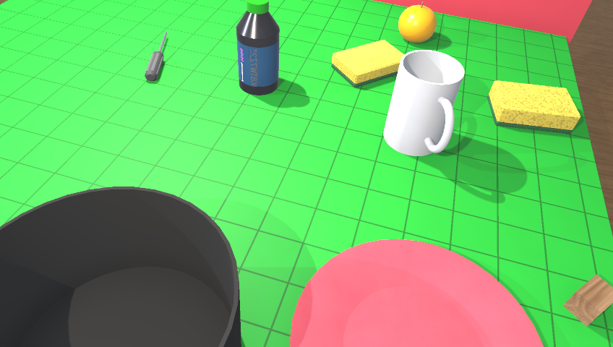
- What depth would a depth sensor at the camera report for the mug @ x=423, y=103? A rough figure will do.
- The camera depth at the mug @ x=423, y=103 is 0.54 meters.
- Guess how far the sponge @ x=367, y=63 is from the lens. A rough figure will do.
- From the look of it, the sponge @ x=367, y=63 is 0.70 meters from the camera.
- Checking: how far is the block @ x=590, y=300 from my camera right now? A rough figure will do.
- The camera's distance to the block @ x=590, y=300 comes out to 0.43 meters.
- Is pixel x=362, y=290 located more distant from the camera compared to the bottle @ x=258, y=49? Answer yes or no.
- No
